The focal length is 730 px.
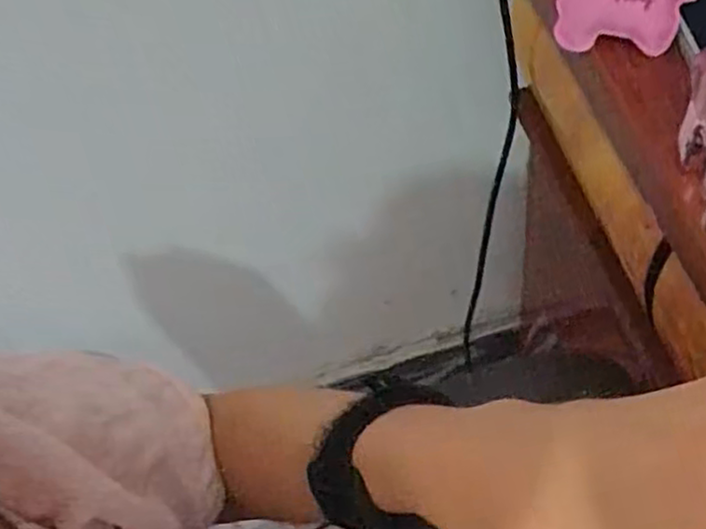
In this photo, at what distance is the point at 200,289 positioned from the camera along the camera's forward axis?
3.182 ft

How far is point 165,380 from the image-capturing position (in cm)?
36.1

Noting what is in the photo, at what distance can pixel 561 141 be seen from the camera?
1.972ft

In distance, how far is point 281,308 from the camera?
1007 millimetres

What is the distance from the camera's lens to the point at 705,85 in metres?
0.330

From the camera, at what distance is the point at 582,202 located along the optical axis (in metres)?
0.734

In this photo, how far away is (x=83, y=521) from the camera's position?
27.8 cm

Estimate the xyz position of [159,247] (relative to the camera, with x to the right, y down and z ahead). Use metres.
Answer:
(-0.216, -0.012, 0.932)

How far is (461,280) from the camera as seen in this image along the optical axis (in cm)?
102.8

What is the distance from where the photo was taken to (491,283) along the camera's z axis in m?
0.857
